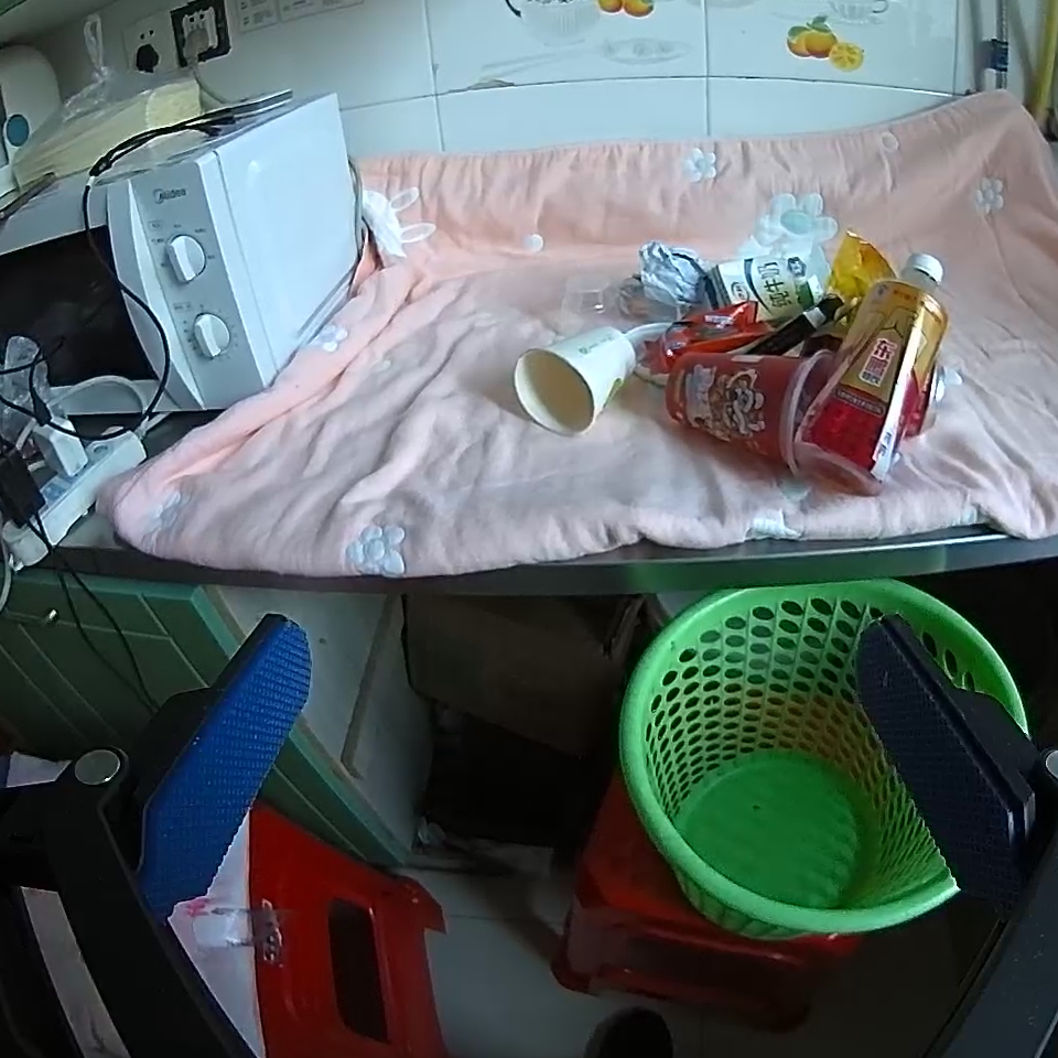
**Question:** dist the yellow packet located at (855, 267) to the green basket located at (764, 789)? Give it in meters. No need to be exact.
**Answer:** about 0.48 meters

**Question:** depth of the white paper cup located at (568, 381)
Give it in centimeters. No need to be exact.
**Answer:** about 53 centimeters

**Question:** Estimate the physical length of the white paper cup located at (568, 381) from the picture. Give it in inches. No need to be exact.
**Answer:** about 4 inches

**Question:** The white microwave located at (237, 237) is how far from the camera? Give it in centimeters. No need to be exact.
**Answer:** about 50 centimeters

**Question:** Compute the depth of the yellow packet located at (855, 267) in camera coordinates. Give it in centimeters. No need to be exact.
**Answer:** about 53 centimeters

